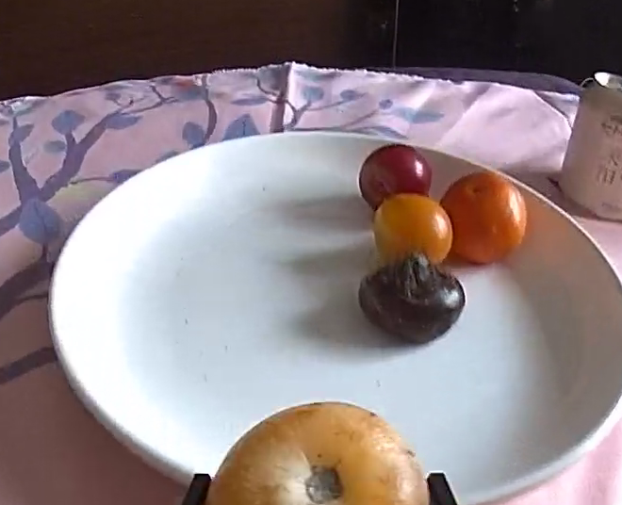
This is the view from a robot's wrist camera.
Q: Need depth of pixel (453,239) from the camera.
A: approximately 288 mm
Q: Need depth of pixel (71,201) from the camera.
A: approximately 343 mm
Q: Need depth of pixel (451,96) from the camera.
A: approximately 511 mm
